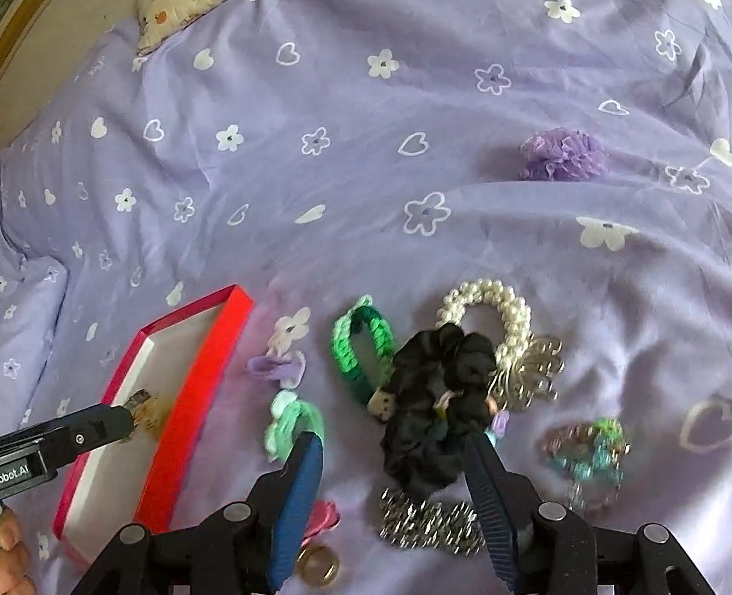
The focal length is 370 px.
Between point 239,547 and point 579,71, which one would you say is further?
point 579,71

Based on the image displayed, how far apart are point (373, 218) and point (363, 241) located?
1.17 inches

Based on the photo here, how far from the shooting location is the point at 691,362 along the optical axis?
13.3 cm

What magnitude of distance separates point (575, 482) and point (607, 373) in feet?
0.203

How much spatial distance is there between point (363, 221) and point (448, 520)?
0.855 ft

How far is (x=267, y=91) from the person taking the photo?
47.3 centimetres

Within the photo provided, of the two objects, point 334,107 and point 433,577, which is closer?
point 433,577

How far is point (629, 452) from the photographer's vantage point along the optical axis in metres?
0.121

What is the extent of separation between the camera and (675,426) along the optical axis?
0.387ft

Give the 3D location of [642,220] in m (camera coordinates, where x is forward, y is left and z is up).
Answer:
(0.202, -0.189, 0.061)

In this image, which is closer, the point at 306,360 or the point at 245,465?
the point at 245,465

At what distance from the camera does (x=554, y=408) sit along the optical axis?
0.157 m

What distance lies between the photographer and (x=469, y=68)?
1.256 ft

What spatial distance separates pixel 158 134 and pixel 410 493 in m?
0.609

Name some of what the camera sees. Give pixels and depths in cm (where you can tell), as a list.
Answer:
- silver rhinestone clip [430,524]: 14.3 cm
- gold ring [319,563]
- pearl bracelet [493,308]
- lilac hair tie [277,368]
- green braided band [360,347]
- teal bead charm [590,453]: 12.9 cm

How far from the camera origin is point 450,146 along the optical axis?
0.372 metres

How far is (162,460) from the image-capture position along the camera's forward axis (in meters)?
0.215

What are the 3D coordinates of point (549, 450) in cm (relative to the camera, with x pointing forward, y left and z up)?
(14.3, -8.3, -6.8)
